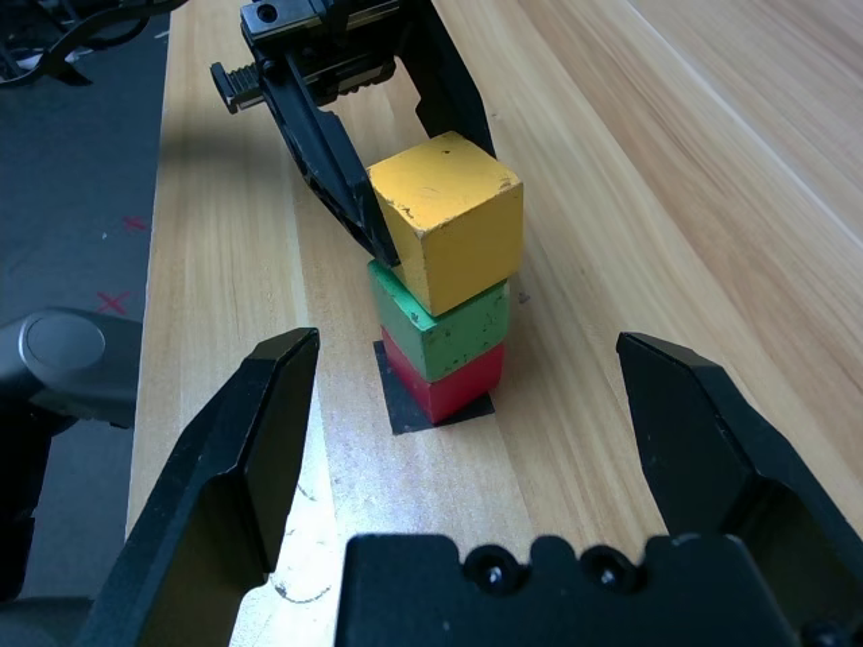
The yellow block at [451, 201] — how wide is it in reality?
about 4.6 centimeters
